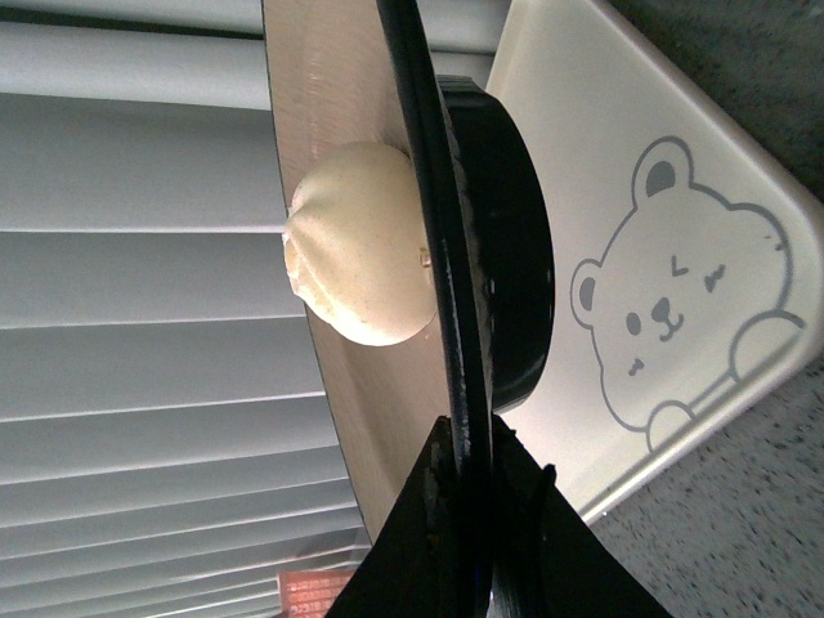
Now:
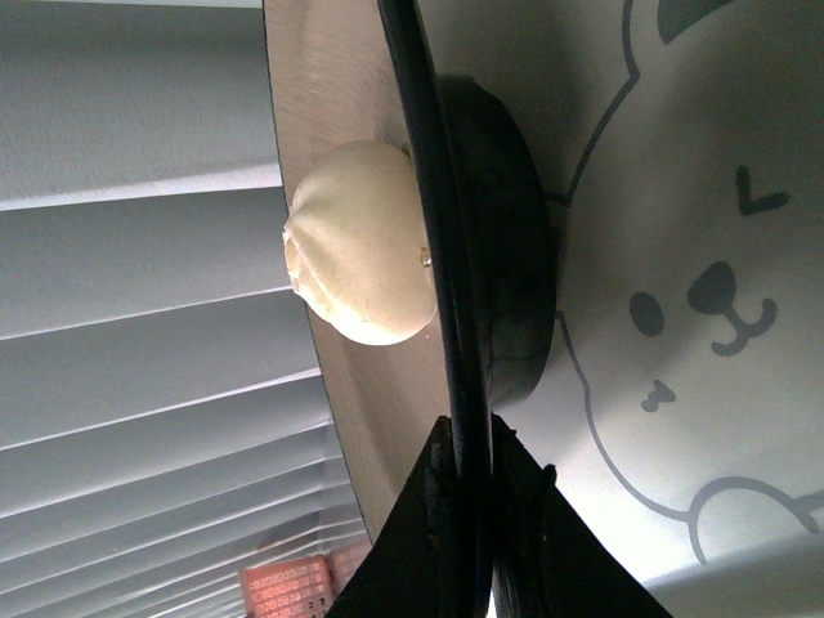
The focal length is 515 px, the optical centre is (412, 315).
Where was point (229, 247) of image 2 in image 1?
hidden
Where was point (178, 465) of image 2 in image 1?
[262, 452]
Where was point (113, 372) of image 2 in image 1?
[239, 362]
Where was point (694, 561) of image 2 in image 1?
[648, 452]
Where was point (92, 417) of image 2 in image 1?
[216, 395]
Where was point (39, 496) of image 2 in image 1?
[154, 457]
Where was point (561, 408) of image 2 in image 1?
[588, 382]
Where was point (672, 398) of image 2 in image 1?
[643, 366]
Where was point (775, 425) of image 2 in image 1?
[681, 371]
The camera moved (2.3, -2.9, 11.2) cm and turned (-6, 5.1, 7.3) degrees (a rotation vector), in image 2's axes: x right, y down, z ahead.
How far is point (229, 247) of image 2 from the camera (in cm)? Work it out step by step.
Same point in image 1: hidden, so can't triangulate
Estimated depth ≈ 36.9 cm
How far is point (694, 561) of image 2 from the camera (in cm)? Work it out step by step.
Same point in image 1: (648, 452)
Lens distortion: small
With the camera's turn undone = (648, 452) rotated by (6, -5.1, -7.3) degrees = (602, 366)
Shift in y = 366 - 561 = -195 px
Pixels from centre = 366 - 315 = 51 px
Depth = (focal length * move down - pixels from centre * move ahead) / shift = (515 * (-2.9) - 51 * 11.2) / (-195) = (-1493.5 - 571.2) / (-195) = -2064.7 / (-195) = 10.6 cm
